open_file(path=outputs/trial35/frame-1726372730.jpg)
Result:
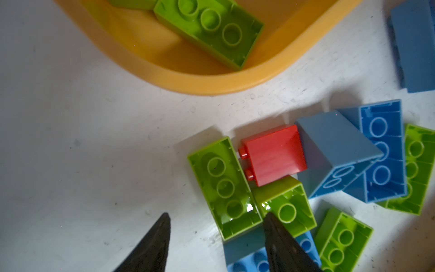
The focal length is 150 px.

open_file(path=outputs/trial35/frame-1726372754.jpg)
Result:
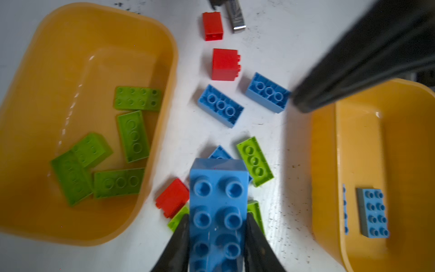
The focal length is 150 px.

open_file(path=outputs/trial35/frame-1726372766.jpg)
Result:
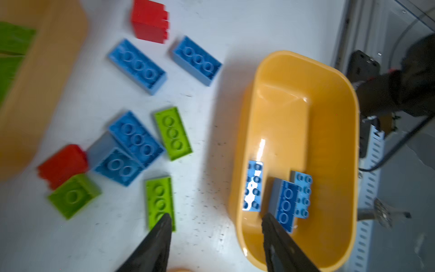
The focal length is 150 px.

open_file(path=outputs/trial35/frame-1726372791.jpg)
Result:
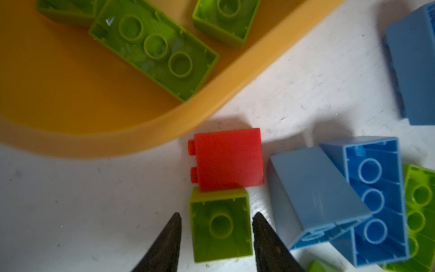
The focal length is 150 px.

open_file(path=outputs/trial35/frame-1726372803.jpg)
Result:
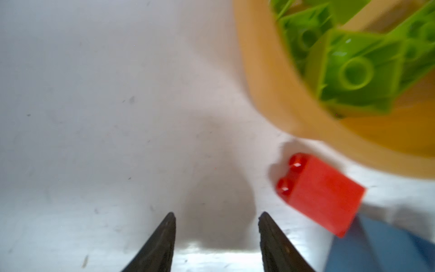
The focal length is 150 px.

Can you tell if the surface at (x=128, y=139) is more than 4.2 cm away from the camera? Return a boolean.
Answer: True
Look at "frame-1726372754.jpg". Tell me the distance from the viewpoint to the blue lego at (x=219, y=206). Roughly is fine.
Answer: 8 cm.
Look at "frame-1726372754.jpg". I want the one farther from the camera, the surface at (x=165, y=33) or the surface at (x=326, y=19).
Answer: The surface at (x=326, y=19).
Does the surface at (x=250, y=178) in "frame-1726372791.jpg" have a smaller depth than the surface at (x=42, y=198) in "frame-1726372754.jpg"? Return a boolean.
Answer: True
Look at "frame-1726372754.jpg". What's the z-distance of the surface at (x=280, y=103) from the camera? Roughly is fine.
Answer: 24 cm.
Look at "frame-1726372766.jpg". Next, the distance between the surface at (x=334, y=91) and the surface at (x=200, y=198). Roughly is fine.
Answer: 25 cm.
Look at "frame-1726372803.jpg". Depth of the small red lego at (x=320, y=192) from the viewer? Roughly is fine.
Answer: 9 cm.
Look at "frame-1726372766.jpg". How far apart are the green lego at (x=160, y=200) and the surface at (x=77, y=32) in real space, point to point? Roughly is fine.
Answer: 21 cm.
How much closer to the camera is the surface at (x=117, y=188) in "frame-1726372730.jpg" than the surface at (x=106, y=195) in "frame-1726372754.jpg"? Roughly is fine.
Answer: 8 cm.
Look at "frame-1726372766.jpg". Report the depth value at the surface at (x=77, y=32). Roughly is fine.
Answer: 18 cm.
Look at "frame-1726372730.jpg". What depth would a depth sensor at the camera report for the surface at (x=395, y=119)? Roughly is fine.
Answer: 11 cm.
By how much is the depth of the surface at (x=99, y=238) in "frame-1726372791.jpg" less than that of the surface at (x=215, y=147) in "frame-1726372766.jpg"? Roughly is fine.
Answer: 13 cm.
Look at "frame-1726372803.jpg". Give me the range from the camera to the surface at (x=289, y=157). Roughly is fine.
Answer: 11 cm.
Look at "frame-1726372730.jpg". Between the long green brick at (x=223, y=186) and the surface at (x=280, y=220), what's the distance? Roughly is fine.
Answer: 4 cm.
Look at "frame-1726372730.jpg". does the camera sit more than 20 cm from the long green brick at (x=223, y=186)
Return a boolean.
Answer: False
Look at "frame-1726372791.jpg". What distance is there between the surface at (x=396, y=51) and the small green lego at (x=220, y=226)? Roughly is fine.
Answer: 15 cm.
